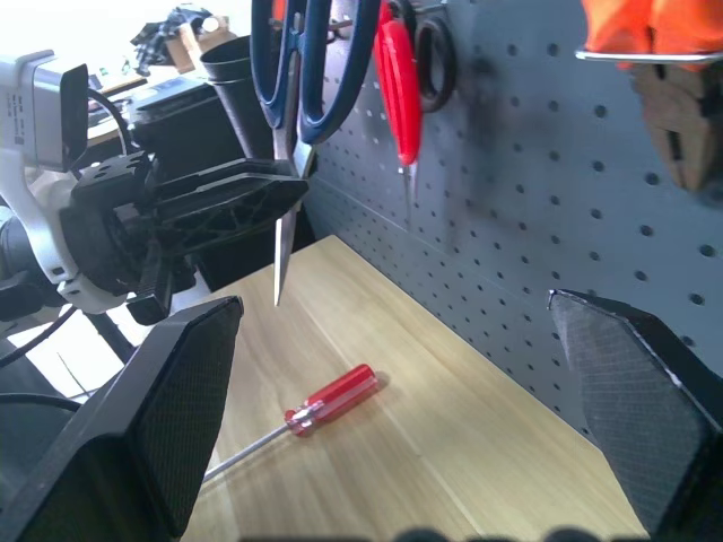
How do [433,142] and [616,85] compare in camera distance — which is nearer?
[616,85]

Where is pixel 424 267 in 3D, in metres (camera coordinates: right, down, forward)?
(0.066, -0.004, 0.419)

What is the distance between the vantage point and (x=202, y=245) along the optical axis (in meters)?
0.236

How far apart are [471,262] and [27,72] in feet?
0.922

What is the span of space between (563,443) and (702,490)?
279 mm

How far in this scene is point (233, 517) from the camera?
33.3cm

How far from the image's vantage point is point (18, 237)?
0.221 metres

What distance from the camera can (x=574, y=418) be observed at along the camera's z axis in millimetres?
308

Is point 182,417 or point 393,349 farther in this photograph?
point 393,349

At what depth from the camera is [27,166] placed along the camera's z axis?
0.196 metres

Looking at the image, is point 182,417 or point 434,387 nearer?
point 182,417

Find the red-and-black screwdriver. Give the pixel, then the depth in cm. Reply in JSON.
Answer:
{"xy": [322, 403], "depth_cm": 37.6}

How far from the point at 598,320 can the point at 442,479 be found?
0.866 ft

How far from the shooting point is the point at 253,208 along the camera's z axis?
232 millimetres

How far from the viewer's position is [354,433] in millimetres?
363

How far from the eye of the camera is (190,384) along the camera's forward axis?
76mm

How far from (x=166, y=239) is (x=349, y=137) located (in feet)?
0.848

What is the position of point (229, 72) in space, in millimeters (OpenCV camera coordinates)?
(-95, -152, 340)
